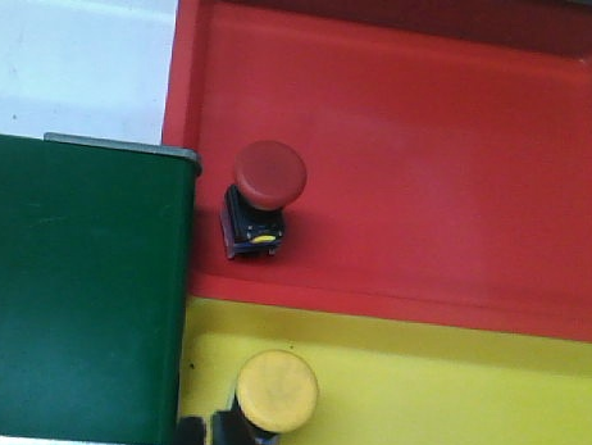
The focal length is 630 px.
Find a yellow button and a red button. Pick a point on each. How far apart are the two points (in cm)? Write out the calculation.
Yellow button: at (278, 390), depth ≈ 28.4 cm
Red button: at (269, 172), depth ≈ 32.1 cm
Gap across the image ≈ 10.5 cm
Depth gap = 32.1 - 28.4 = 3.7 cm
Distance = √(gap across the image² + depth gap²) = √(10.5² + 3.7²) = 11.1 cm
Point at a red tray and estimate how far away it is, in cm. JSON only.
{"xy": [458, 134], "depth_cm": 44.1}
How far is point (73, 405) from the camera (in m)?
0.277
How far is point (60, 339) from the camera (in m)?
0.287
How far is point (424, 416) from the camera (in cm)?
36.6
